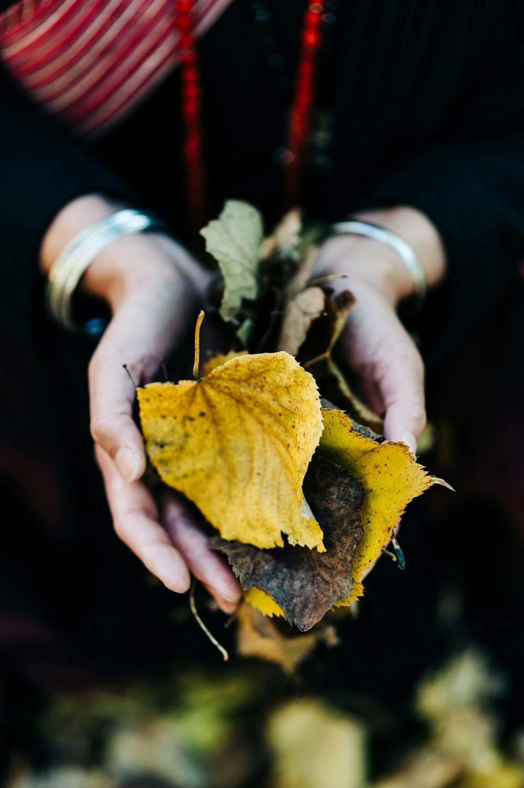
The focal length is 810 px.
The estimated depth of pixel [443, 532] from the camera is 50.2 centimeters.
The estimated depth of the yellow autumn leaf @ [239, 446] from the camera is 29.3 centimeters.
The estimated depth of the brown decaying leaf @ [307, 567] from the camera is 28.2 centimeters.
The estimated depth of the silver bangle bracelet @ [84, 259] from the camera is 36.8 centimeters.
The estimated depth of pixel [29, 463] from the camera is 42.4 centimeters.
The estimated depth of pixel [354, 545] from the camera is 27.6 centimeters.
